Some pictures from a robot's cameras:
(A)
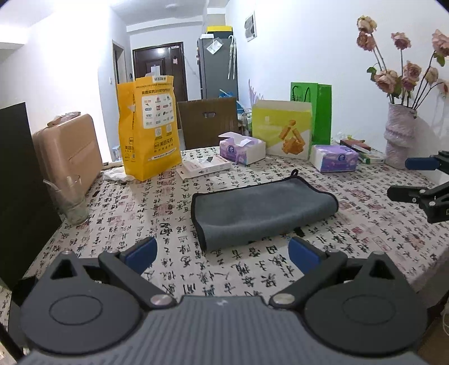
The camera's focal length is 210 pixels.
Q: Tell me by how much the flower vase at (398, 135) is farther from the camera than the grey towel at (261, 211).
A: 5 inches
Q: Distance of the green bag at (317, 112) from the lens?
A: 27 inches
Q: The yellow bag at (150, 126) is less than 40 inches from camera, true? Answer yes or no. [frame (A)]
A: yes
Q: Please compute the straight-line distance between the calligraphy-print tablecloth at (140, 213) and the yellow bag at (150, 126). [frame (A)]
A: 10 inches
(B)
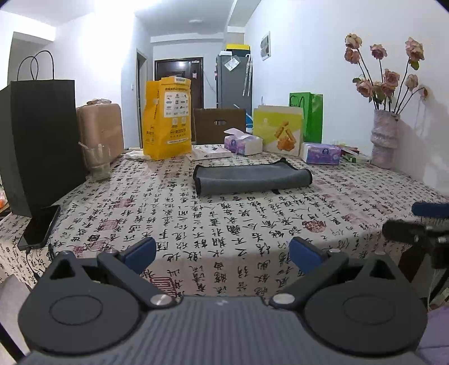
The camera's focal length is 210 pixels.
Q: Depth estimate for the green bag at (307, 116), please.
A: 32 inches
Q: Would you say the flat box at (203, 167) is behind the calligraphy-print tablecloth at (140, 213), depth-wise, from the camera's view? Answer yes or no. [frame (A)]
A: yes
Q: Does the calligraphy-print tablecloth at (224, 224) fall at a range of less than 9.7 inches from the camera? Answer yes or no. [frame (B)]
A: no
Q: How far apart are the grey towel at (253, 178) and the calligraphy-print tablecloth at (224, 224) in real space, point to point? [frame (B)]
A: 8 inches
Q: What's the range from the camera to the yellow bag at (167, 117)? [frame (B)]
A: 28 inches
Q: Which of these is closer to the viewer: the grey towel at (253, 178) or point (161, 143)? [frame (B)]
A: the grey towel at (253, 178)
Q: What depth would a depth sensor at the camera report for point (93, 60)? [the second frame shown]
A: 89 inches
